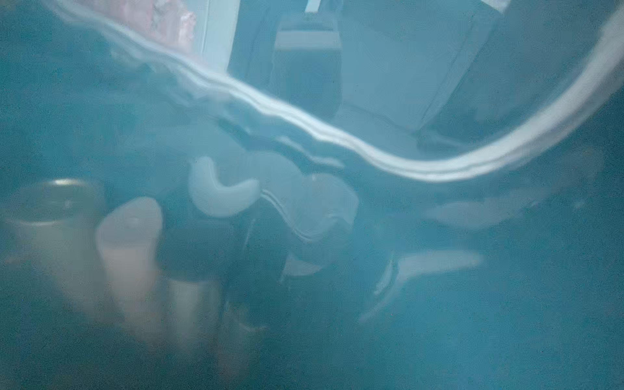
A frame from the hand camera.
- the surface at [417, 369] distance from the surface at [224, 373] (millimeters): 70
- the surface at [219, 378] distance from the surface at [190, 376] (millimeters): 55
- the surface at [212, 351] distance from the surface at [391, 328] (millimeters): 78
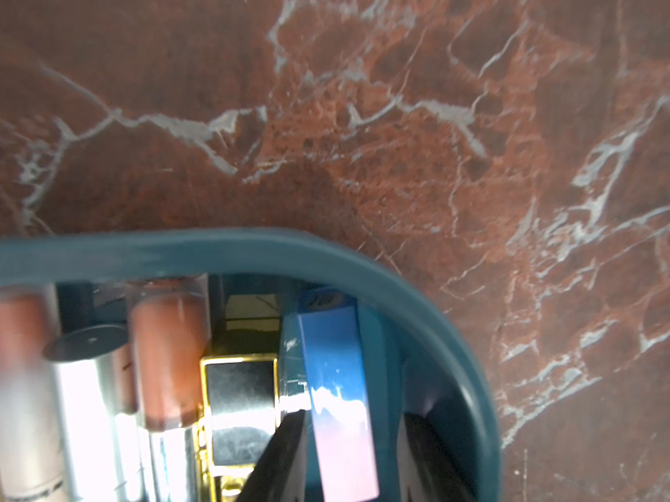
- the surface at [212, 20] distance from the surface at [54, 73] (millimeters): 49
- the surface at [275, 389] distance from the surface at [83, 162] (millimeters): 89
- the surface at [278, 331] distance from the surface at [525, 81] (millimeters): 118
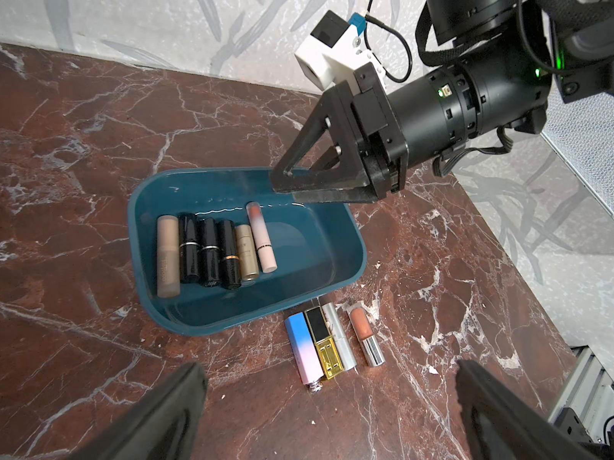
- the surface at [99, 342] distance from the surface at [462, 250] (millimeters): 595
- the surface at [145, 257] distance from the surface at [385, 211] (millimeters): 388
- the surface at [309, 287] distance from the surface at [45, 443] (millimeters): 255
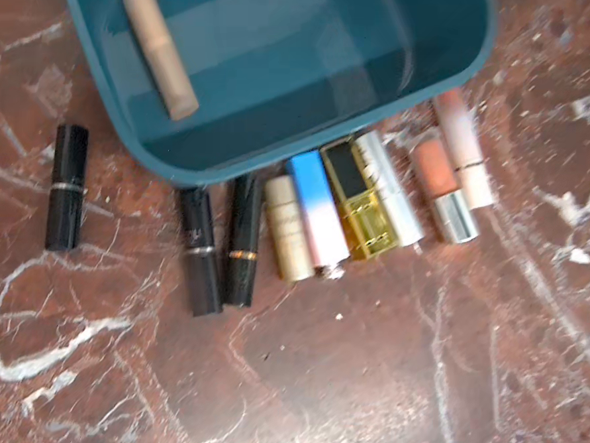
- the surface at [140, 10] distance from the surface at [48, 279] (millimeters): 175
- the surface at [584, 182] distance from the surface at [96, 121] (millimeters): 369
- the surface at [311, 299] distance from the surface at [219, 233] (millimeters): 75
